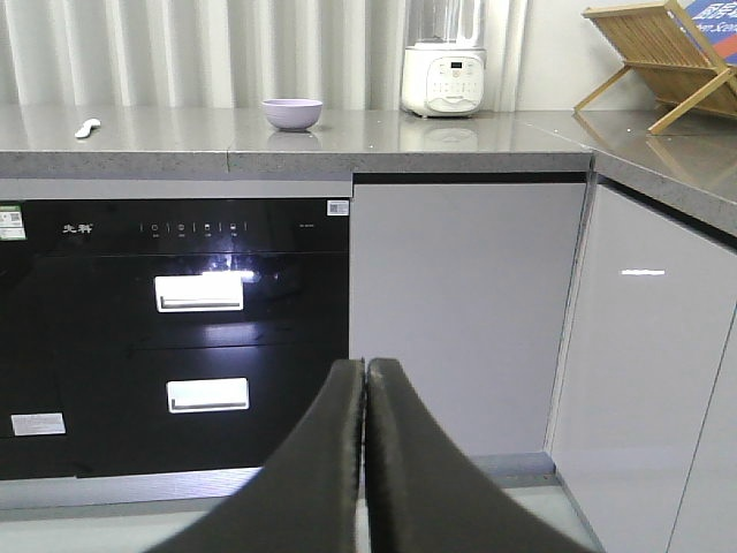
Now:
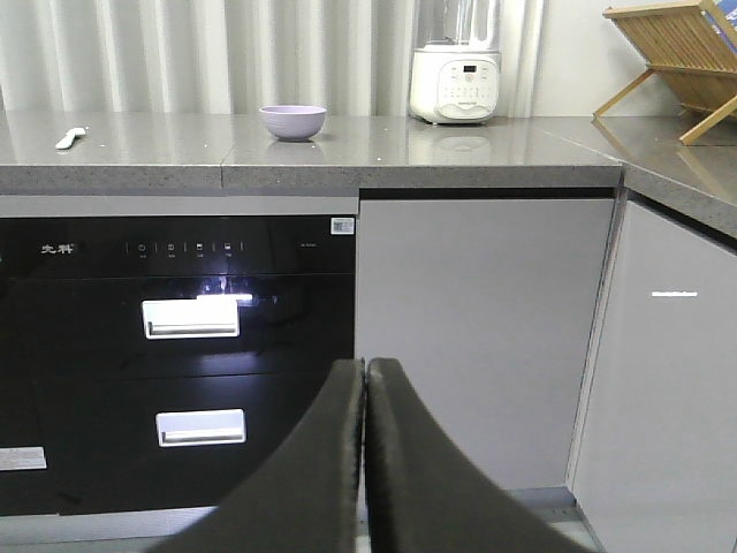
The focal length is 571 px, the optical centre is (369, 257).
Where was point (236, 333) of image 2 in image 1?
[240, 307]
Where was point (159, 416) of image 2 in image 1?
[169, 384]
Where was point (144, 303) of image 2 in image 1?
[156, 279]
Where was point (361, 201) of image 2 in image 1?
[354, 184]
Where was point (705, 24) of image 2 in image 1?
[672, 24]
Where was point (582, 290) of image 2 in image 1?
[557, 268]
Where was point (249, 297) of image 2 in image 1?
[252, 274]
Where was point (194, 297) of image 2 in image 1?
[202, 274]
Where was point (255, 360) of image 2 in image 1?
[257, 332]
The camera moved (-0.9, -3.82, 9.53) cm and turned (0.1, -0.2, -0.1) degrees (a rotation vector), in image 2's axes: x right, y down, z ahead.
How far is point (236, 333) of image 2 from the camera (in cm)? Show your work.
In image 1: (240, 307)
Lens distortion: small
With the camera's turn undone = (240, 307) rotated by (-0.1, 0.2, 0.1) degrees = (242, 308)
Parallax in y = 308 - 333 = -25 px
Pixels from centre = 308 - 257 = 51 px
Depth = (focal length × move down - pixels from centre × move ahead) / parallax = (571 × (-3.82) - 51 × 9.53) / (-25) = (-2181.22 - 486.03) / (-25) = -2667.25 / (-25) = 106.7 cm
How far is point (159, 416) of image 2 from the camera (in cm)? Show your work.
In image 1: (169, 384)
Lens distortion: small
With the camera's turn undone = (169, 384) rotated by (-0.1, 0.2, 0.1) degrees = (171, 385)
Parallax in y = 385 - 416 = -31 px
Pixels from centre = 385 - 257 = 128 px
Depth = (focal length × move down - pixels from centre × move ahead) / parallax = (571 × (-3.82) - 128 × 9.53) / (-31) = (-2181.22 - 1219.84) / (-31) = -3401.06 / (-31) = 109.7 cm
